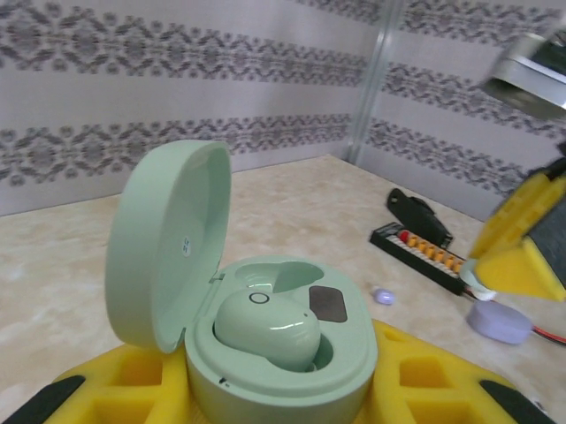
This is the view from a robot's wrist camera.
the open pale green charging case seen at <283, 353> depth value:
0.063 metres.
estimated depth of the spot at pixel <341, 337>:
0.069 metres.
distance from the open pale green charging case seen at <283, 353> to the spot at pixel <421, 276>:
0.446 metres.
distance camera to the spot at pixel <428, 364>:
0.069 metres.
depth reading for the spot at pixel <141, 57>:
0.454 metres.
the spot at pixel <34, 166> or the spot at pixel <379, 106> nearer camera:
The spot at pixel <34, 166>.
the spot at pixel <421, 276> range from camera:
0.463 metres.
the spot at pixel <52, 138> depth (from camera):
0.420 metres.
